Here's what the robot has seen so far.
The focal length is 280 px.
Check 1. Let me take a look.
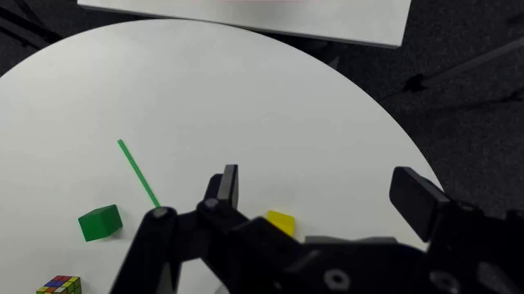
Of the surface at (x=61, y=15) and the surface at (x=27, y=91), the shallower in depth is the surface at (x=27, y=91).
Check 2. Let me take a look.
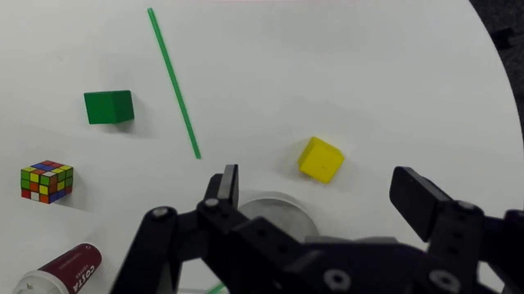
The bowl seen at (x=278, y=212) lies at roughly 49 centimetres from the camera.
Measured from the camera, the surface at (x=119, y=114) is 45 centimetres away.
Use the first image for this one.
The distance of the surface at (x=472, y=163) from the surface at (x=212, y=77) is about 125 centimetres.
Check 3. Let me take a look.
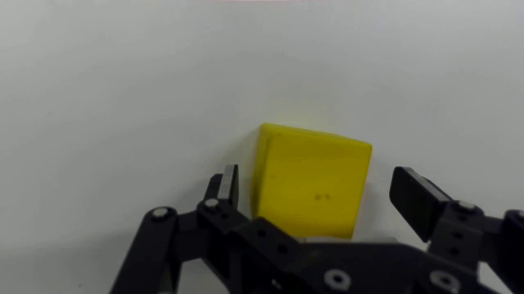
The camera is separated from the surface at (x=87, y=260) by 18 centimetres.
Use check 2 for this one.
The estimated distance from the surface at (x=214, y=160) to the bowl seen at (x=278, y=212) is 14 centimetres.
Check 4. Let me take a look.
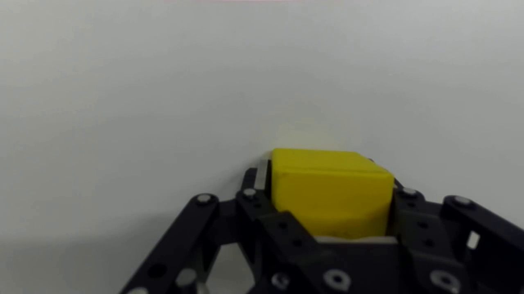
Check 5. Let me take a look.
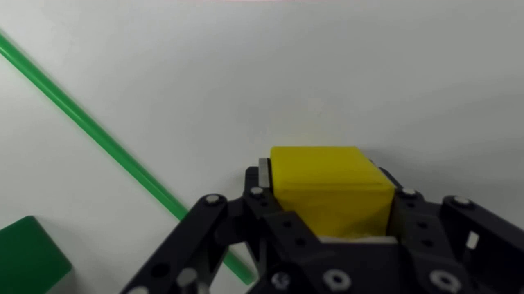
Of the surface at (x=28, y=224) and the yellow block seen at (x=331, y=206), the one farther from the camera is the surface at (x=28, y=224).
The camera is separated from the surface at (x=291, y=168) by 14 centimetres.
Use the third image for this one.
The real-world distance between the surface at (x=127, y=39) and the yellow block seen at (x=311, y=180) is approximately 13 centimetres.
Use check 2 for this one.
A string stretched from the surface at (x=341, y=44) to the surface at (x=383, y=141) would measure 17 centimetres.
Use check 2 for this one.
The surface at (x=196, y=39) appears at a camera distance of 44 centimetres.
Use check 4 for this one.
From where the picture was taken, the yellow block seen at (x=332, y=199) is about 12 centimetres away.
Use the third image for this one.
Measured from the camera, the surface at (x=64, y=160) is 17 centimetres away.
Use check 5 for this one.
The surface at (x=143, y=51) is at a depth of 18 centimetres.
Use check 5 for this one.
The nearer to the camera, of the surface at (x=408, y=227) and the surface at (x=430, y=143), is the surface at (x=408, y=227).
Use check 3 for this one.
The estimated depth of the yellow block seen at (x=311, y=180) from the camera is 14 centimetres.
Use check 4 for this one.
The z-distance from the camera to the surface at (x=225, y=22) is 16 centimetres.
